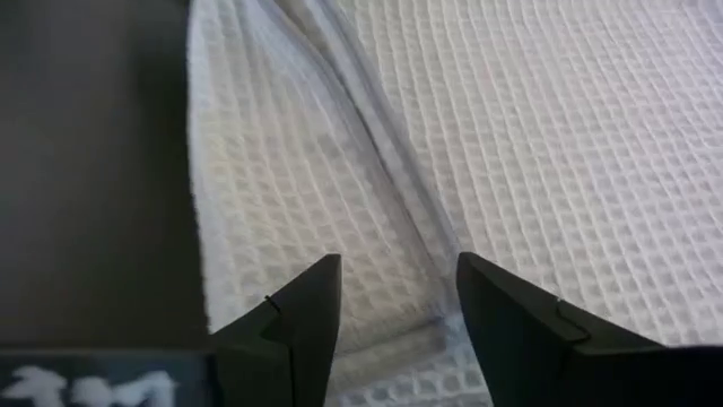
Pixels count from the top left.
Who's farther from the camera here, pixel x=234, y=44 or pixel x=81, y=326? pixel x=234, y=44
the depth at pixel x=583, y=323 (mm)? 64
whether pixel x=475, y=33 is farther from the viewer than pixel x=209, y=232 Yes.
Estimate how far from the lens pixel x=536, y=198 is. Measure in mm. 143
